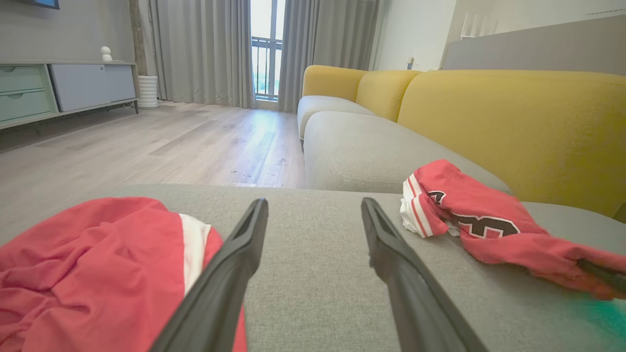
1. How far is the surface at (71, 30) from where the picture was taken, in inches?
74.2 inches
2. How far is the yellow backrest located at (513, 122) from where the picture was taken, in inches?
29.2 inches
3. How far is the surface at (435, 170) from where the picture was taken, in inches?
14.0 inches
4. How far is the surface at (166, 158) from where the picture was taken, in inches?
56.5 inches
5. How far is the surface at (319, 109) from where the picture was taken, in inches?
67.8 inches
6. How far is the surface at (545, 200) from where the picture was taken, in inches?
25.3 inches
